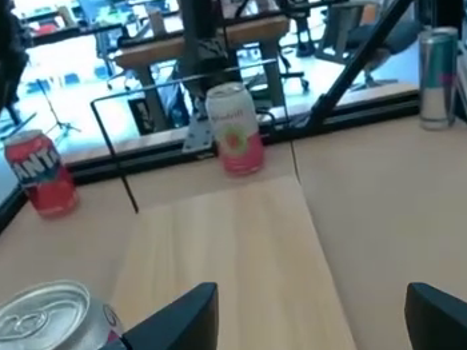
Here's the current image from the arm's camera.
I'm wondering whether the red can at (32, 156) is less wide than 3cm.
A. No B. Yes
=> A
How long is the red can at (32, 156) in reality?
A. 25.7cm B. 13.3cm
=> B
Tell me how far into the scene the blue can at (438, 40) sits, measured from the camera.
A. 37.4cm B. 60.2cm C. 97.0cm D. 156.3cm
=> B
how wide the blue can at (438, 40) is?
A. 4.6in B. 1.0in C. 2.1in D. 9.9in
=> C
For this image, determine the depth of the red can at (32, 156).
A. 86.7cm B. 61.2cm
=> B
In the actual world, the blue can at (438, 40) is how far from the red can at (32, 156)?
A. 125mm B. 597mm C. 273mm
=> B
